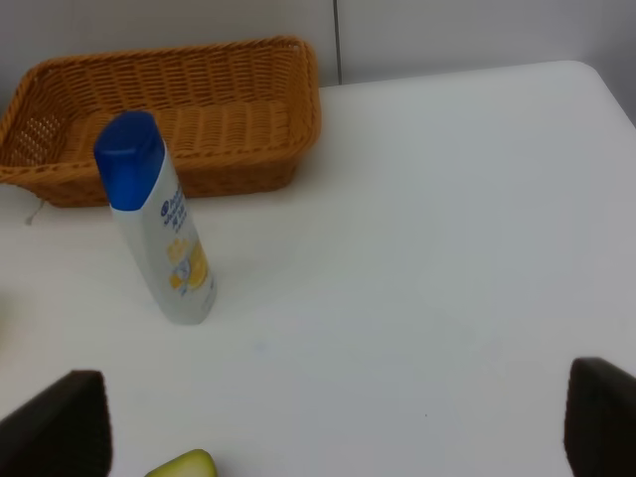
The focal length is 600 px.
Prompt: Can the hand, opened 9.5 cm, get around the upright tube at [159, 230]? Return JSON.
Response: {"estimate": true}

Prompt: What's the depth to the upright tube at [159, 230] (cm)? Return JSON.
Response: {"estimate_cm": 39.3}

